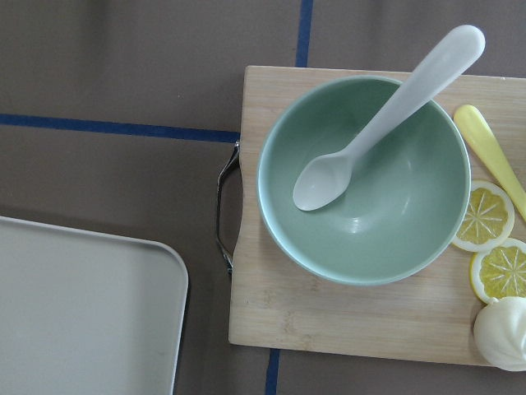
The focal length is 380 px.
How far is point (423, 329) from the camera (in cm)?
31.9
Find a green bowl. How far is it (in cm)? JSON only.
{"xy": [399, 214], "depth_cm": 28.0}
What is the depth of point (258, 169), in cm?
25.4
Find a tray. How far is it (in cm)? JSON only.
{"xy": [92, 302], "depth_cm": 35.1}
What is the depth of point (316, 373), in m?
0.340
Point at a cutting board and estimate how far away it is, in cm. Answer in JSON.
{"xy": [419, 317], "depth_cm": 31.9}
